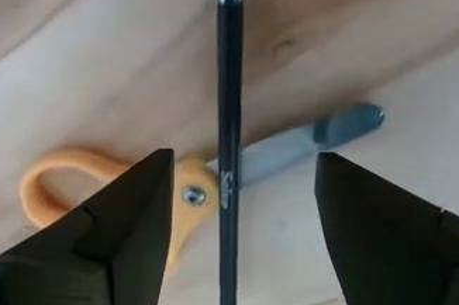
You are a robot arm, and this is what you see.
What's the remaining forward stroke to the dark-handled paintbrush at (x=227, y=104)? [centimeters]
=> 1.6
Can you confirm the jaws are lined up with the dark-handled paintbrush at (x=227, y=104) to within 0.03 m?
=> yes
